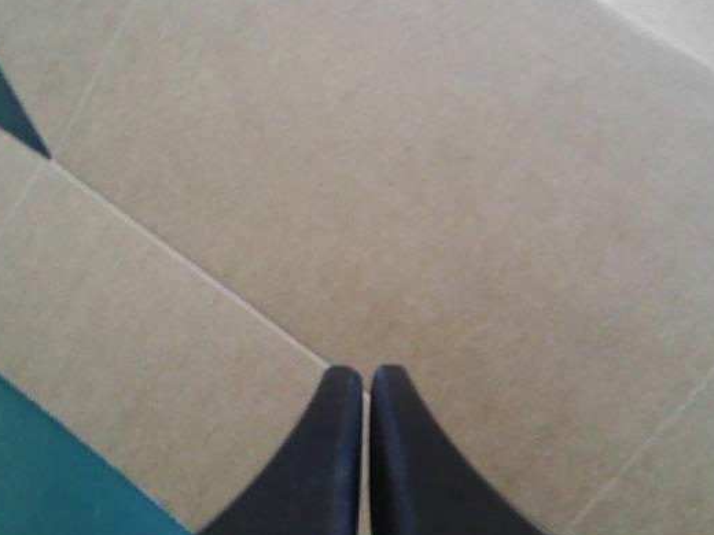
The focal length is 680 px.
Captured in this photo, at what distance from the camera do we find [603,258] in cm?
28.7

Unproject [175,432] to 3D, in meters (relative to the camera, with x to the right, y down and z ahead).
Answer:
(-0.083, 0.076, 0.315)

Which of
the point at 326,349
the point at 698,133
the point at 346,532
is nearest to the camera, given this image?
the point at 346,532

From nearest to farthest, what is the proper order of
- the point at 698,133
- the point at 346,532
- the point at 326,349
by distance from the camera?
the point at 346,532, the point at 698,133, the point at 326,349

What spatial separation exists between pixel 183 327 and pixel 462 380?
0.132 metres

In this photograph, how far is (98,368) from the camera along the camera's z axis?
322 mm

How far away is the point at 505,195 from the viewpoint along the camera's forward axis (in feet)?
0.968

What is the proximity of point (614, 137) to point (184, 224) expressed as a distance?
201 mm

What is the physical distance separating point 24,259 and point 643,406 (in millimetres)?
291

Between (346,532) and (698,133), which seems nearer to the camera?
(346,532)

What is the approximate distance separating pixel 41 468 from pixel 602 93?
29.7 cm

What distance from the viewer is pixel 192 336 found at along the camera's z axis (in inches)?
12.71

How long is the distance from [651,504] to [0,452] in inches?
11.27

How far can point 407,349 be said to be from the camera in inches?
12.11

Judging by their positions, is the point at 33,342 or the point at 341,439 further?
the point at 33,342

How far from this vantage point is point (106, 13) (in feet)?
1.132

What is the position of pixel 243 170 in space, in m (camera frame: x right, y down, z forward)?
(-0.055, -0.047, 0.329)

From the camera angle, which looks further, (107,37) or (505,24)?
(107,37)

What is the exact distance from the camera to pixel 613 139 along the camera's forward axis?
11.12 inches

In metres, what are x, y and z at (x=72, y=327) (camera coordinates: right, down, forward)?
(-0.135, 0.028, 0.326)

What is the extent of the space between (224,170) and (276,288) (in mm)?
64

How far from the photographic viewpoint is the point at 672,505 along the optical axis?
0.287 metres

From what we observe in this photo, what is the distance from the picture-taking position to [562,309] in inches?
11.47
